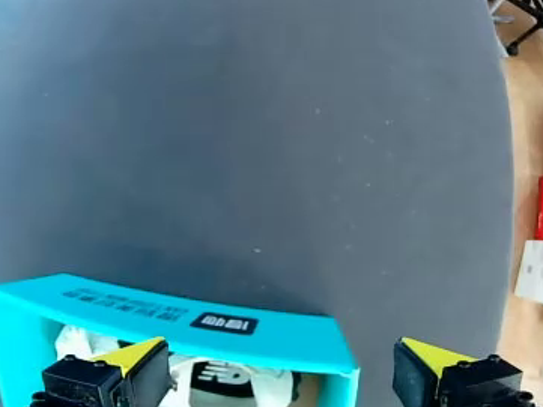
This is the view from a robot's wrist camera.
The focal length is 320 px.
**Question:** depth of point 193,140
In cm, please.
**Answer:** 36.8

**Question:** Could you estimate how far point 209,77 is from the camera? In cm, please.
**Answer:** 37.5

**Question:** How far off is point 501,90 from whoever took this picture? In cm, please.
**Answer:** 34.6

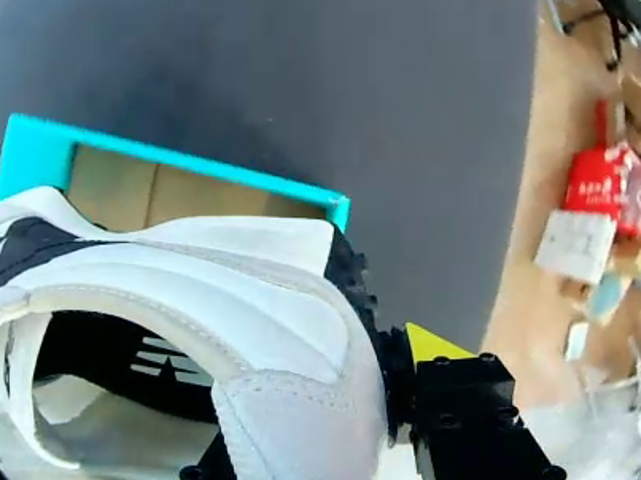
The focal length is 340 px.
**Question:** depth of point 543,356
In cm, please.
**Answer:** 124.3

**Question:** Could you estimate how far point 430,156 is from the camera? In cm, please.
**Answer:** 37.5

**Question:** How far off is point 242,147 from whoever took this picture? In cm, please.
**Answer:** 36.9

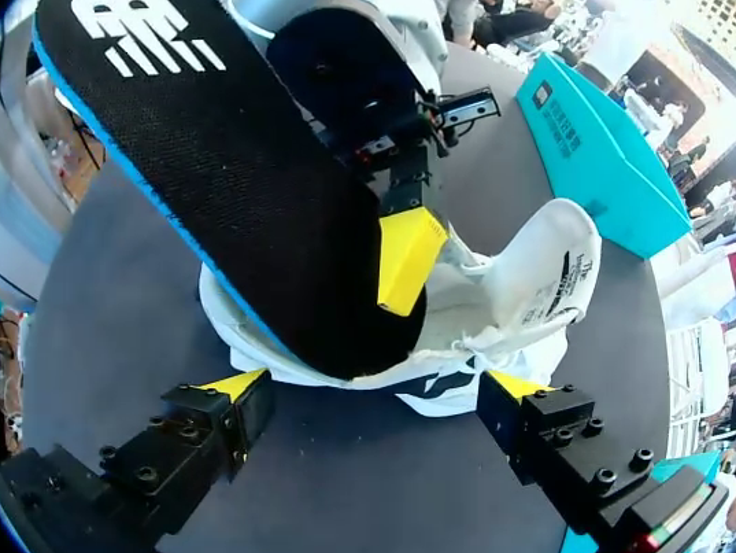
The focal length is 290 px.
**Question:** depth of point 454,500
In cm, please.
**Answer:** 18.7

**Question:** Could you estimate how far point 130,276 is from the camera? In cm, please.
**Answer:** 20.5

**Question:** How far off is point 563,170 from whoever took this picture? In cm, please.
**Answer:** 34.6

